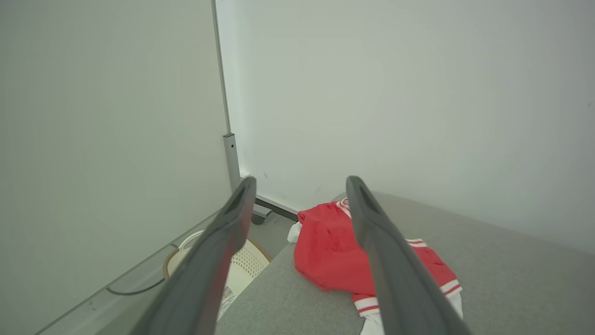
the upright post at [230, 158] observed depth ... 91.7 centimeters.
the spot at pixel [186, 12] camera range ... 64.1 centimeters.
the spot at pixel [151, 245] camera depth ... 72.6 centimeters.
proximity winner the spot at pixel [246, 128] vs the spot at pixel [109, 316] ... The spot at pixel [109, 316].
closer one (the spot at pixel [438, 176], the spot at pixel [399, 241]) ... The spot at pixel [399, 241].
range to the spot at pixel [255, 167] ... 98.1 centimeters.
